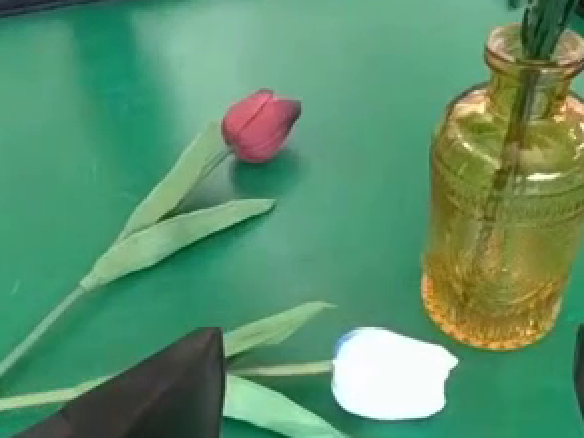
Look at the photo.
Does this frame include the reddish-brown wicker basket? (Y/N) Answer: N
Point to the white bud. Answer: (390, 376)
What's the distance to the surface at (145, 131) from the camera position? A rough figure will do. Use a full sentence. Answer: The surface at (145, 131) sits 418 mm from the camera.
Range to the yellow vase near (512, 195)? A rough figure will do. Use a full sentence. Answer: By my estimate, the yellow vase near (512, 195) is 224 mm from the camera.
Point to a rosebud, then give the depth in millimetres. Answer: (257, 123), 366 mm
